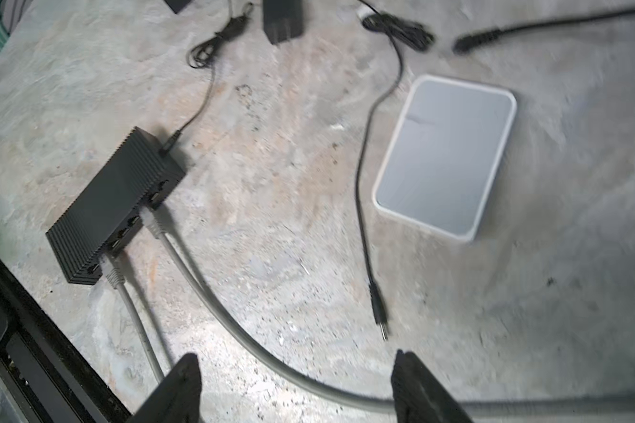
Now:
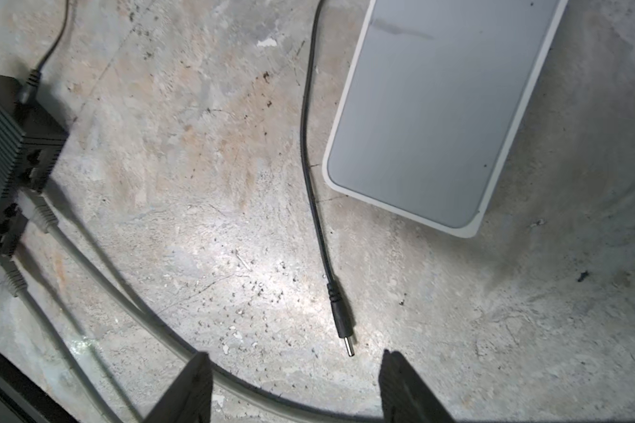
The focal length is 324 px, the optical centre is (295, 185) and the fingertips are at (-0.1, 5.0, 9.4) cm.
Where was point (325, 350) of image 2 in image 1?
[364, 341]
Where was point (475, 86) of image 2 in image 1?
[467, 153]
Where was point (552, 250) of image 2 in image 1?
[527, 263]
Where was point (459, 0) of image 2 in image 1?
[456, 109]
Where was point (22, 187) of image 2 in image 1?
[146, 205]
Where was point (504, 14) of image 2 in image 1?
[481, 118]
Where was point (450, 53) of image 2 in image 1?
[452, 135]
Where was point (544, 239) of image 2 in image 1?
[521, 255]
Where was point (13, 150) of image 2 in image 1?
[153, 177]
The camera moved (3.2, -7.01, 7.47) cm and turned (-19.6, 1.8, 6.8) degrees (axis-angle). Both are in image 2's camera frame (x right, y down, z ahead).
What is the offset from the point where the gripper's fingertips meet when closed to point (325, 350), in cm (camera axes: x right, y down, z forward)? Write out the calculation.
Match in image 1: (364, 341)
Lens distortion: small
Without the rotation = (364, 341) rotated by (19.6, -1.8, -6.8) degrees = (358, 212)
Shift in y = 212 - 350 = -138 px
Pixels from centre = 212 - 185 = 27 px
Depth = (focal length · move down - pixels from centre · move ahead) / shift = (324 · (-7.01) - 27 · 7.47) / (-138) = (-2271.24 - 201.69) / (-138) = -2472.93 / (-138) = 17.9 cm
Right of the camera ≈ 1.7 cm
Down from the camera ≈ 8.6 cm
From the fingertips = (right, down, depth) - fingertips = (1.7, 8.6, 17.9) - (-0.1, 5.0, 9.4) = (1.8, 3.6, 8.5) cm
Between the fingers? no
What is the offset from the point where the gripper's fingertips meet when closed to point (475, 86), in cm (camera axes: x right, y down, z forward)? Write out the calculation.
Match in image 1: (467, 153)
Lens distortion: small
Without the rotation = (467, 153) rotated by (19.6, -1.8, -6.8) degrees = (460, 11)
Shift in y = 11 - 86 = -75 px
Pixels from centre = 11 - 185 = -174 px
Depth = (focal length · move down - pixels from centre · move ahead) / shift = (324 · (-7.01) - (-174) · 7.47) / (-75) = (-2271.24 - (-1299.78)) / (-75) = -971.46 / (-75) = 13.0 cm
Right of the camera ≈ 7.3 cm
Down from the camera ≈ -3.7 cm
From the fingertips = (right, down, depth) - fingertips = (7.3, -3.7, 13.0) - (-0.1, 5.0, 9.4) = (7.4, -8.7, 3.6) cm
Between the fingers? no
